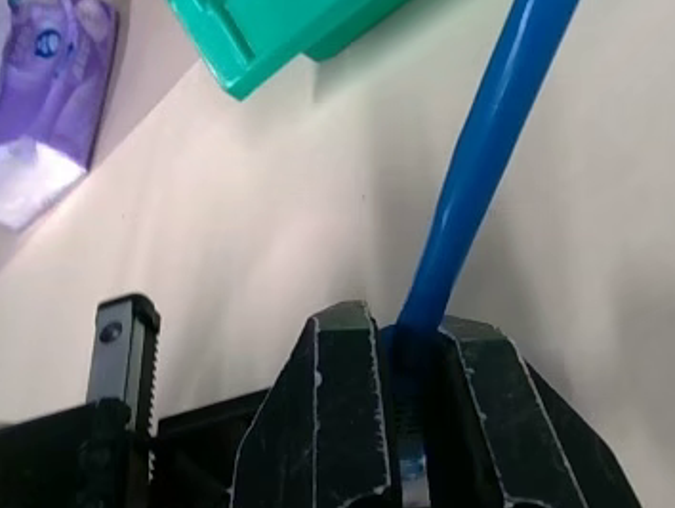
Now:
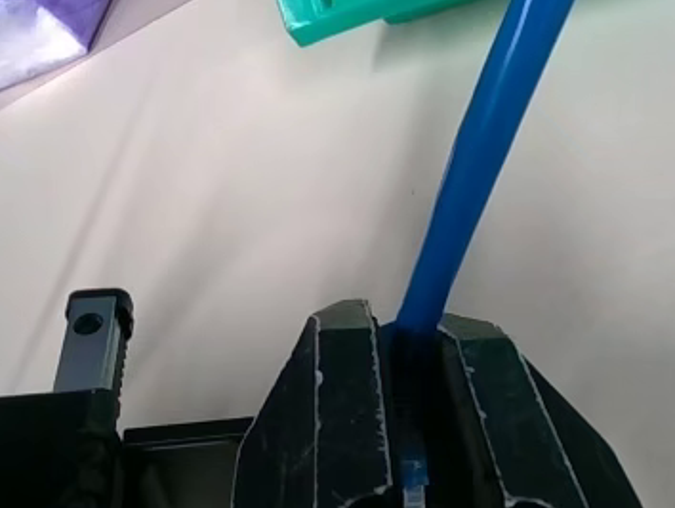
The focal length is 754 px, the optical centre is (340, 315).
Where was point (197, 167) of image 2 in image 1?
[190, 234]
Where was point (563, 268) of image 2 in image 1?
[497, 214]
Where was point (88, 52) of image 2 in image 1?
[88, 171]
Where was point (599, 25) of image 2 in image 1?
[495, 3]
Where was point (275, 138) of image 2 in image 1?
[247, 188]
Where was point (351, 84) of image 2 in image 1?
[300, 123]
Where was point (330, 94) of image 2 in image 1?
[285, 136]
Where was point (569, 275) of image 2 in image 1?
[502, 219]
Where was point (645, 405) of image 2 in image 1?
[585, 306]
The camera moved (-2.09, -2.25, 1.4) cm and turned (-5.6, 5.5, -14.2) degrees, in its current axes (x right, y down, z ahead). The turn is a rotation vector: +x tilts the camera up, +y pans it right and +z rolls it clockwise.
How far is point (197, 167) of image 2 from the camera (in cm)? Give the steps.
Match in image 1: (190, 234)
Lens distortion: small
Without the rotation = (190, 234) rotated by (5.6, -5.5, 14.2) degrees = (145, 111)
Disparity in y = 111 - 167 = -56 px
Pixels from centre = 111 - 315 = -204 px
Depth = (focal length · move down - pixels from centre · move ahead) / disparity = (754 · (-2.25) - (-204) · 1.4) / (-56) = (-1696.5 - (-285.6)) / (-56) = -1410.9 / (-56) = 25.2 cm
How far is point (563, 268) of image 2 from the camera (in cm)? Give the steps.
Match in image 1: (497, 214)
Lens distortion: small
Without the rotation = (497, 214) rotated by (5.6, -5.5, 14.2) degrees = (454, 174)
Disparity in x = 454 - 563 = -109 px
Pixels from centre = 454 - 340 = 114 px
Depth = (focal length · move right - pixels from centre · move ahead) / disparity = (754 · (-2.09) - 114 · 1.4) / (-109) = (-1575.86 - 159.6) / (-109) = -1735.46 / (-109) = 15.9 cm
